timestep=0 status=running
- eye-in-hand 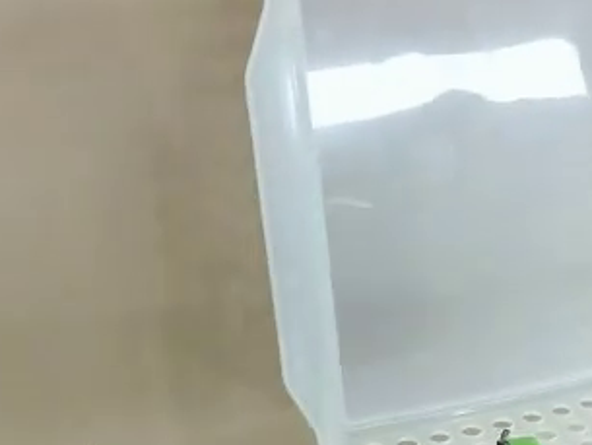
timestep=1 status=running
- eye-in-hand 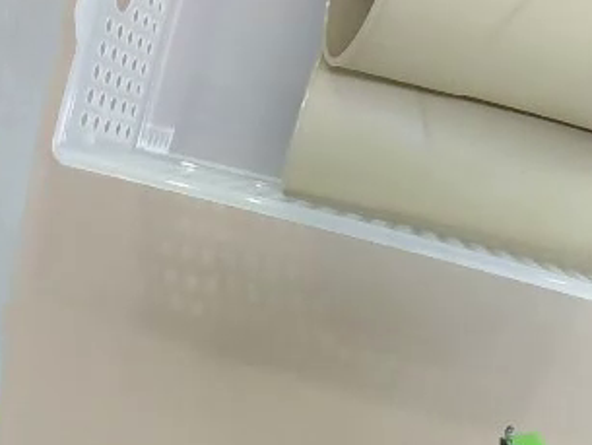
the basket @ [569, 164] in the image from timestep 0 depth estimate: 0.269 m.
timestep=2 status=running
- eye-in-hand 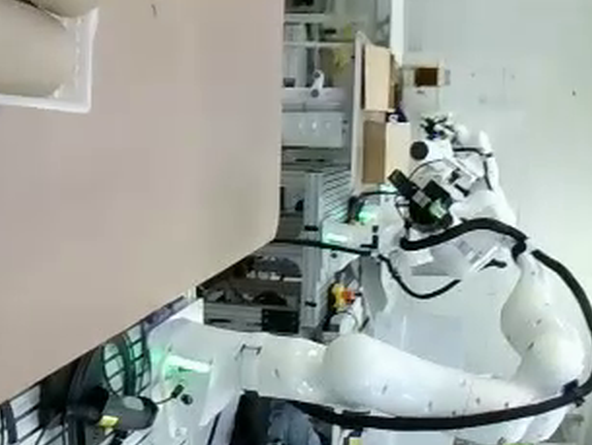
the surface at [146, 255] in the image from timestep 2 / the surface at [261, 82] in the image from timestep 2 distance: 0.679 m.
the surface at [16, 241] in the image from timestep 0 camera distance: 0.238 m.
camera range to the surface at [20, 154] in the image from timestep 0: 0.232 m.
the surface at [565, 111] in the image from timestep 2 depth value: 5.384 m.
